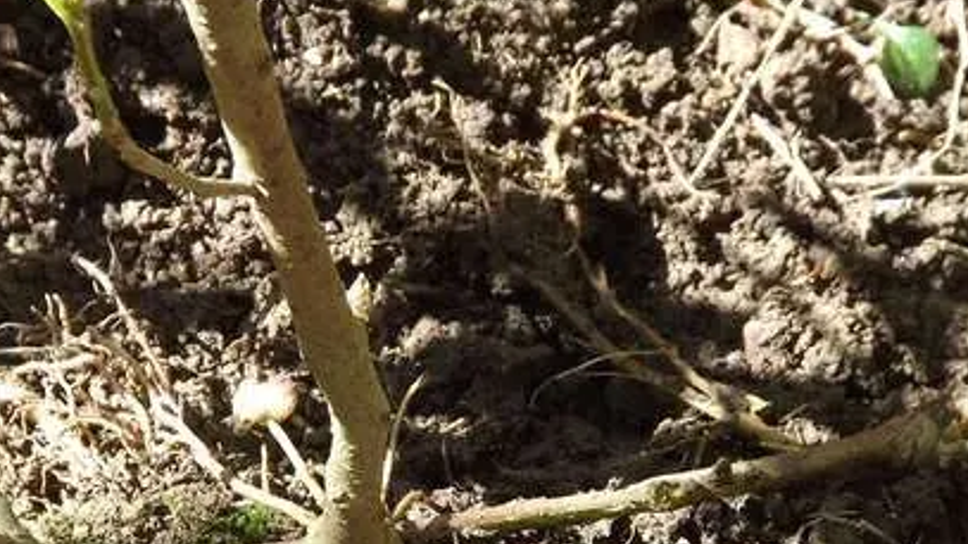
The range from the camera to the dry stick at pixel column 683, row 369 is 19 in.
